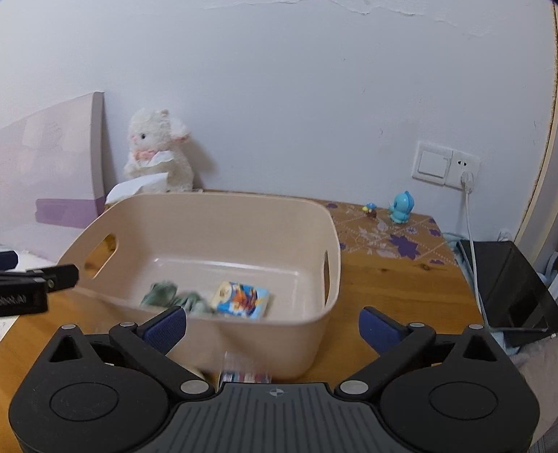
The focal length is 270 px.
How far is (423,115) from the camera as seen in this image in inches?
19.10

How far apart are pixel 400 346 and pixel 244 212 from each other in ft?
1.010

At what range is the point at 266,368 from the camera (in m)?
0.228

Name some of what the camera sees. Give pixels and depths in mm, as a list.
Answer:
- small blurred packet (244, 372): 236 mm
- wall socket (462, 168): 514 mm
- white plush lamb (157, 151): 515 mm
- beige plastic bin (220, 202): 361 mm
- green checked scrunchie (166, 294): 302 mm

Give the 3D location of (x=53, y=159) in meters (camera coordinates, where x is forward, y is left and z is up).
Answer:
(0.586, 0.672, 0.219)

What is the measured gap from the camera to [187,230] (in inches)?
15.13

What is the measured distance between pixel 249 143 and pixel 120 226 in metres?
0.344

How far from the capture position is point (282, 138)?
1.869ft

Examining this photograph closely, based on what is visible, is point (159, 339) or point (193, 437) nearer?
point (193, 437)

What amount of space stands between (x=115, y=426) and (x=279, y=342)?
0.173m

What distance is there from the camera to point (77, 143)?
1.841ft

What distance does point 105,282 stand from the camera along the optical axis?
0.306 meters

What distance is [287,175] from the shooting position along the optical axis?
2.001 ft

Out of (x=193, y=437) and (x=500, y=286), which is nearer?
(x=193, y=437)

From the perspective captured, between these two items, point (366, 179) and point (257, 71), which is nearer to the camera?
point (257, 71)

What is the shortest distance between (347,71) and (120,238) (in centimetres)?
51.1

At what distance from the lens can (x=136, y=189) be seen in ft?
1.453

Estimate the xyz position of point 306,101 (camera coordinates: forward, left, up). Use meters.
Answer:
(0.521, -0.058, 0.260)
